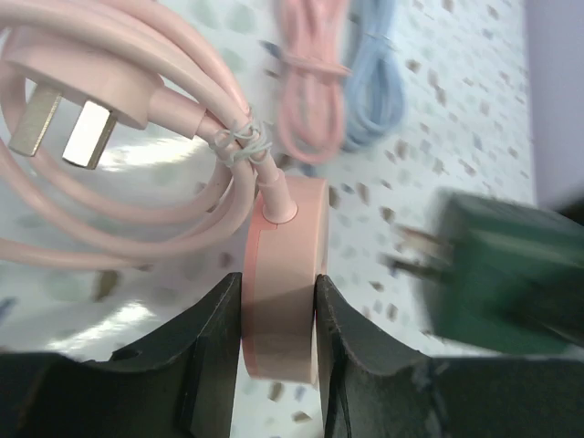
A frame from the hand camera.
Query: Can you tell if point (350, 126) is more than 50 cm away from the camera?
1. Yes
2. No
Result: 2
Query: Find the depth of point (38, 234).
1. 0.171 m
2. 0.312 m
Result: 1
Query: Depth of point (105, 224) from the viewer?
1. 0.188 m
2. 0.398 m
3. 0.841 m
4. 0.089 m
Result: 1
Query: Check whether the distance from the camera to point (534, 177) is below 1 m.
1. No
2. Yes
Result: 2
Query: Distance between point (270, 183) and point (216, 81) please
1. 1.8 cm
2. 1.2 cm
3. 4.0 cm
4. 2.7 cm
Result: 3
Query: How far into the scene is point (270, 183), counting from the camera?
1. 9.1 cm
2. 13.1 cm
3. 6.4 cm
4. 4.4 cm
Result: 2
